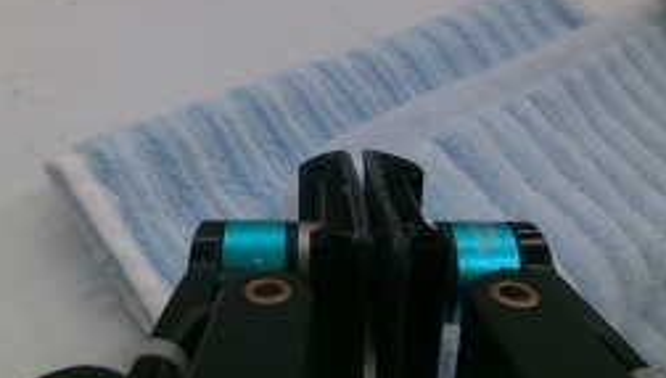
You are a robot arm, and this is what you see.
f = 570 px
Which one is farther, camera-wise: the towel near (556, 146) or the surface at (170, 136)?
towel near (556, 146)
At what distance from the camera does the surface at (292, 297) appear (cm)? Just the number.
7.0
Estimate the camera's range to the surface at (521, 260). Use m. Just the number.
0.083
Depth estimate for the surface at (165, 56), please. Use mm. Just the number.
221
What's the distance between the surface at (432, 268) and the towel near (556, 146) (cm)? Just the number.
13.6
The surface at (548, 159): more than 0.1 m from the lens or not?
Yes
